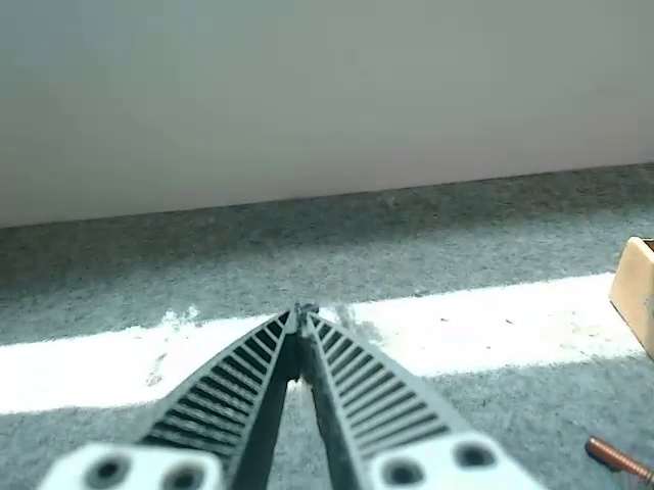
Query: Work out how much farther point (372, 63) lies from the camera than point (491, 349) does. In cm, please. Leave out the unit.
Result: 12.5
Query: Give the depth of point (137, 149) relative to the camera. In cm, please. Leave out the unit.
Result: 43.4
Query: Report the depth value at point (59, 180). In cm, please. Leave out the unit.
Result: 44.0
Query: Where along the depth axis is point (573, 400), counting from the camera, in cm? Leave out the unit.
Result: 25.6
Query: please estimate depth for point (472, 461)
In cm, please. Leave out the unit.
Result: 7.4
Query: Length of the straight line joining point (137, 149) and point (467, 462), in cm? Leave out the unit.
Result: 43.1
